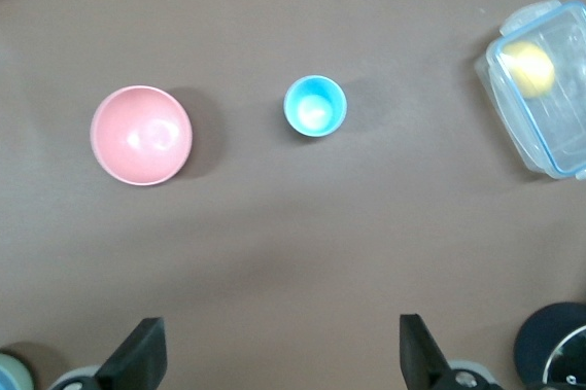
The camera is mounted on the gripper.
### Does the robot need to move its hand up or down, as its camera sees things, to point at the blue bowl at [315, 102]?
up

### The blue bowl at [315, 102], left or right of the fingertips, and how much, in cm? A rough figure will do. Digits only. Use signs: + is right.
2

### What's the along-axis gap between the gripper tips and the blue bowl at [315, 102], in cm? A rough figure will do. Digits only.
42

